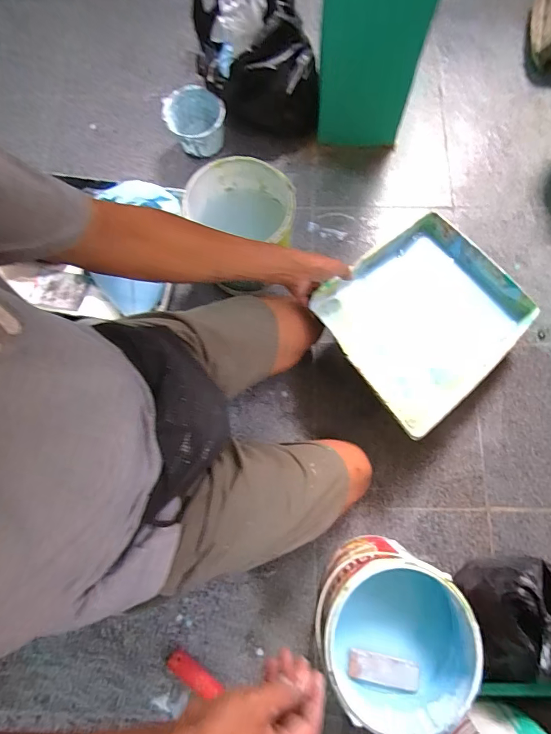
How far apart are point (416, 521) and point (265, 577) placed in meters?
0.278

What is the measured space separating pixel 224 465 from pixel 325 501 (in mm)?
155

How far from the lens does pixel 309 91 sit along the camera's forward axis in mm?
804

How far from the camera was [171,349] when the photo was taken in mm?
445

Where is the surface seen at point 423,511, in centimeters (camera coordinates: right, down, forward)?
(26.4, 25.5, 67.3)

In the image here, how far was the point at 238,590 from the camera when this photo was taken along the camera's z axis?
665 mm

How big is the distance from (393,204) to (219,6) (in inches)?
20.67

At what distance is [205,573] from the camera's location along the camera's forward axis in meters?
0.457

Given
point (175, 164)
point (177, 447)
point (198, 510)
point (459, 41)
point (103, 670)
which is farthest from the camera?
point (459, 41)

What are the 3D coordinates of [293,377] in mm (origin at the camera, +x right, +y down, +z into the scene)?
(36, 19, 733)

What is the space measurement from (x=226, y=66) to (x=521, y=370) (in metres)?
0.879

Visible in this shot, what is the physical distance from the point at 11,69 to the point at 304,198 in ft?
2.803

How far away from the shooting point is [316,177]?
0.846m

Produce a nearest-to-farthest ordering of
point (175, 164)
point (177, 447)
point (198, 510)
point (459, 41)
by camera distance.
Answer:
point (177, 447) → point (198, 510) → point (175, 164) → point (459, 41)

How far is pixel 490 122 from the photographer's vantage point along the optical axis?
33.76 inches

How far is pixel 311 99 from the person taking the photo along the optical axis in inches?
31.92

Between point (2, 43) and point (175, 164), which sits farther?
point (2, 43)

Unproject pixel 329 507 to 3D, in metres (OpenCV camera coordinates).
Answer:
(0.079, 0.202, 0.556)

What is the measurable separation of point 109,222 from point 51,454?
20.9 centimetres

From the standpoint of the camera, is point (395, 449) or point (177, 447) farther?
point (395, 449)

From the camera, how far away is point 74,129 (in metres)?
0.926

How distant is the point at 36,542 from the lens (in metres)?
0.295

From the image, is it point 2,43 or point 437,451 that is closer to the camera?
point 437,451
